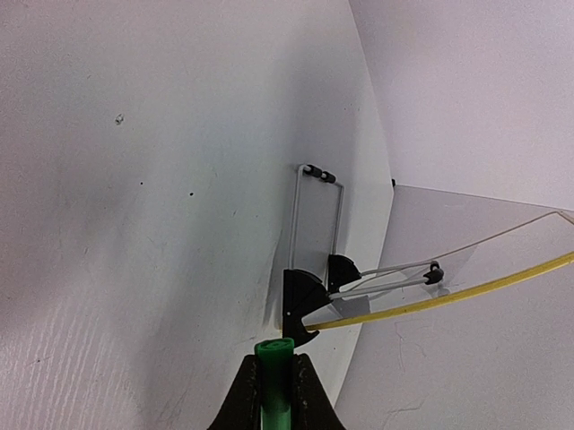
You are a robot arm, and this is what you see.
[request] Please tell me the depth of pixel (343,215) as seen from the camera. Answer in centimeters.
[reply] 45.1
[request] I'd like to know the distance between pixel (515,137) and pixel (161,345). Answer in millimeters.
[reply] 739
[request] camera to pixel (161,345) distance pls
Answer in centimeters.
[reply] 16.9
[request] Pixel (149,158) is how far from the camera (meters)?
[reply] 0.149
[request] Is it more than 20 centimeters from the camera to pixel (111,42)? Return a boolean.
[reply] False
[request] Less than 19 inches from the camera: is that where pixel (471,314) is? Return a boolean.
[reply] False
